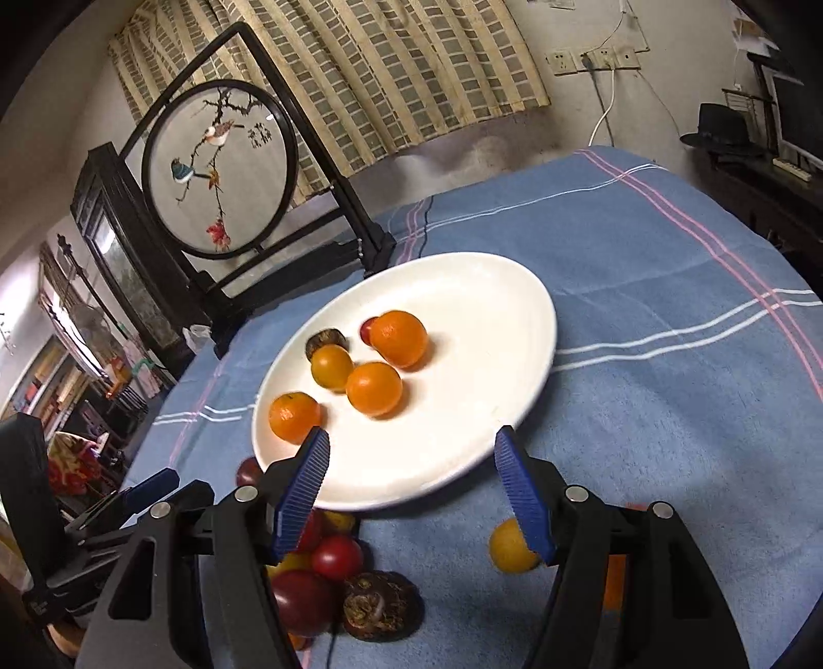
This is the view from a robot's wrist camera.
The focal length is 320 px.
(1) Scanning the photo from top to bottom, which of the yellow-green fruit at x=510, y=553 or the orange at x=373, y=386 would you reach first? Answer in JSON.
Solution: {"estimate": "the orange"}
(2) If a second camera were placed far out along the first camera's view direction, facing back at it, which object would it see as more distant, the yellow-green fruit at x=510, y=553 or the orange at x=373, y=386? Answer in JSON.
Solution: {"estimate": "the yellow-green fruit"}
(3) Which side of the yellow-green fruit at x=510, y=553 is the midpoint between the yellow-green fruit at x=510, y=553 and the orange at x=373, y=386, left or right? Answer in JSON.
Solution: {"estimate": "left"}
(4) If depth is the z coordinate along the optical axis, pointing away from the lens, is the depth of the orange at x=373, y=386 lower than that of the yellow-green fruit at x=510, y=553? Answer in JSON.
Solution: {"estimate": "no"}
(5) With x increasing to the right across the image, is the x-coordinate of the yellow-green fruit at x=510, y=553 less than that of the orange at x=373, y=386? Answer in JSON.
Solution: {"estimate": "no"}
